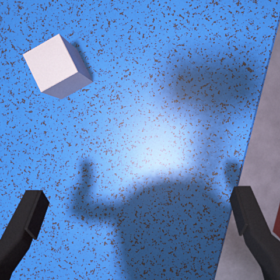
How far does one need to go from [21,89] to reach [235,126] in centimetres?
18.7

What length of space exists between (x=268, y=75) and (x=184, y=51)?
0.779m

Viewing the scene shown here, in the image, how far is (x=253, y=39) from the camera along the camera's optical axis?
0.184 metres

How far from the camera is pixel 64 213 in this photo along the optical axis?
0.690ft

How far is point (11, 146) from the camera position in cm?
21.8

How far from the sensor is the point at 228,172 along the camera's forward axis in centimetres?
18.7

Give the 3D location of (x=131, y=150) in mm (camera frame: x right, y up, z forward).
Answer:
(-7, -9, 201)

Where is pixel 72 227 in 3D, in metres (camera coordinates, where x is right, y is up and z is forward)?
(-0.058, -0.076, 0.209)

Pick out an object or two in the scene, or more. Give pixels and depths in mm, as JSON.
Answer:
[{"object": "block", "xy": [58, 68], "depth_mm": 177}]

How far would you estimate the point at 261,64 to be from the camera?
183 mm

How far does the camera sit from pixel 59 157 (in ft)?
0.692

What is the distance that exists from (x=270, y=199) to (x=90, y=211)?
817mm

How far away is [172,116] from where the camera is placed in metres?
0.195

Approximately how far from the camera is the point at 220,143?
188 millimetres

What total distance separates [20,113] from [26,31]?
0.073m
